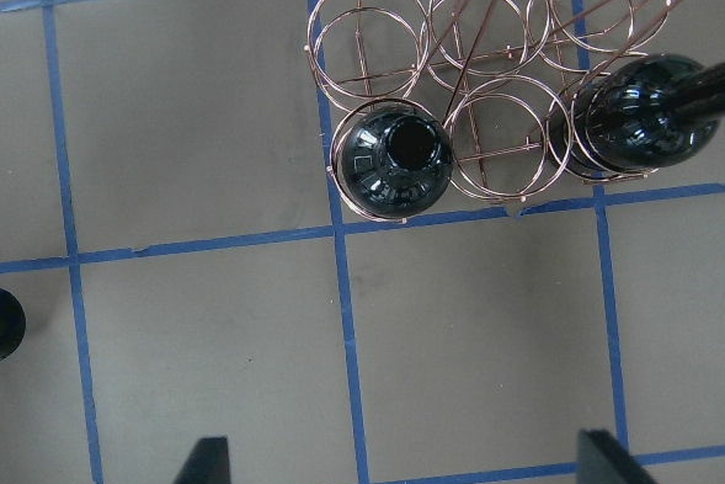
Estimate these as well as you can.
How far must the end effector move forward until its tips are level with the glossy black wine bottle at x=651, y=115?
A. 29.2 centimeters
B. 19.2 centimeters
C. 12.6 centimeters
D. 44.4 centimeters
B.
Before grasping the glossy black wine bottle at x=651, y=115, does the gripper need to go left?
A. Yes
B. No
B.
